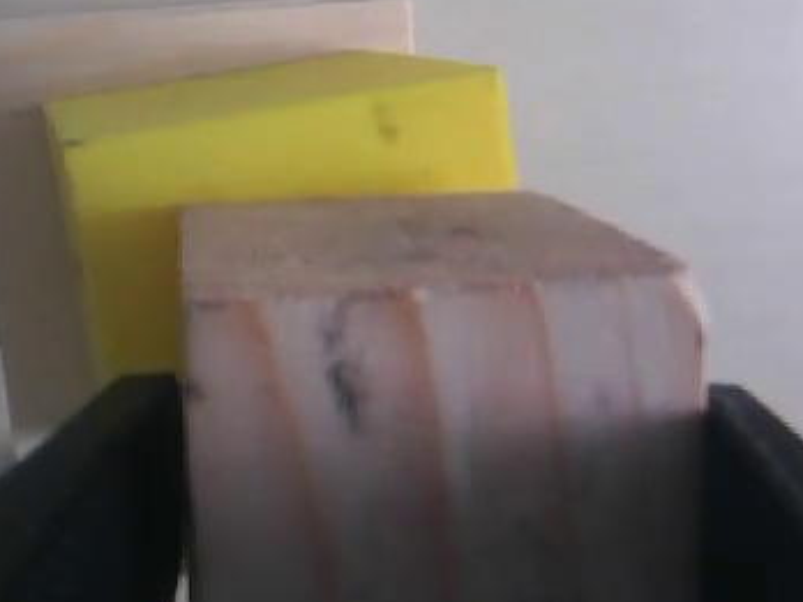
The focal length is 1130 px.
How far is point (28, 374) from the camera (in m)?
0.198
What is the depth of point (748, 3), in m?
0.339
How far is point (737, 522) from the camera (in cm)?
10.0
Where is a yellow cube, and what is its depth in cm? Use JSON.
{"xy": [338, 125], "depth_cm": 14.9}
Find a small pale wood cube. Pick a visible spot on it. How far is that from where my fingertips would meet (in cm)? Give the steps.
Where the fingertips would meet: at (445, 463), depth ≈ 12.0 cm
Small pale wood cube: at (446, 390), depth ≈ 10.3 cm
Ahead = object depth - fingertip depth = 10.3 - 12.0 = -1.7 cm
Right of the fingertips ≈ 0.0 cm
Down from the fingertips ≈ -1.1 cm
Straight-line distance = √(ahead² + right² + down²) = √((-1.7)² + 0.0² + (-1.1)²) = 2.0 cm
